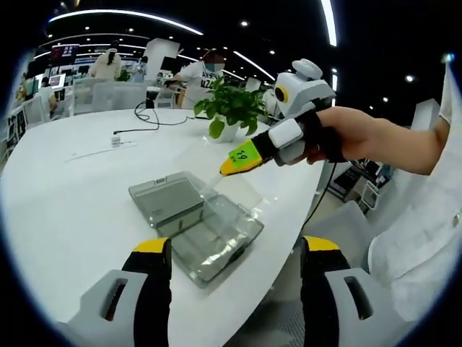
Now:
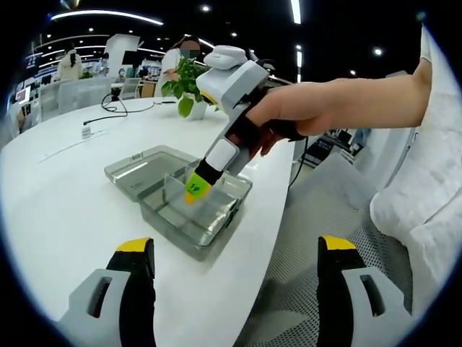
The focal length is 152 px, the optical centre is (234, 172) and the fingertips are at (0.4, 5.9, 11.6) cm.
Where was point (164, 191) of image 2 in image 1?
[181, 222]
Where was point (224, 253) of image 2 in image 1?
[224, 284]
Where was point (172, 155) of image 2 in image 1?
[195, 185]
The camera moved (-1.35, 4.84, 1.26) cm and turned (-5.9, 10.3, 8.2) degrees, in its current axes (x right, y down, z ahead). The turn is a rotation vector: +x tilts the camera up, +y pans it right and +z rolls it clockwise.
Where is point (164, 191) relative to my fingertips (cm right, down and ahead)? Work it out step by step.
In image 1: (181, 222)
Lens distortion: too large to triangulate
Estimated depth ~ 22.5 cm
Right of the camera ~ -11.3 cm
Down from the camera ~ 3.1 cm
From the fingertips = (right, down, depth) - fingertips = (-11.3, 3.1, 22.5) - (0.4, 5.9, 11.6) = (-11.7, -2.8, 10.9) cm
Between the fingers? no
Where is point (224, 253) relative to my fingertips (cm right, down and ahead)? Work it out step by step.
In image 1: (224, 284)
Lens distortion: too large to triangulate
Estimated depth ~ 19.2 cm
Right of the camera ~ -1.5 cm
Down from the camera ~ 11.3 cm
From the fingertips = (right, down, depth) - fingertips = (-1.5, 11.3, 19.2) - (0.4, 5.9, 11.6) = (-1.9, 5.4, 7.6) cm
Between the fingers? no
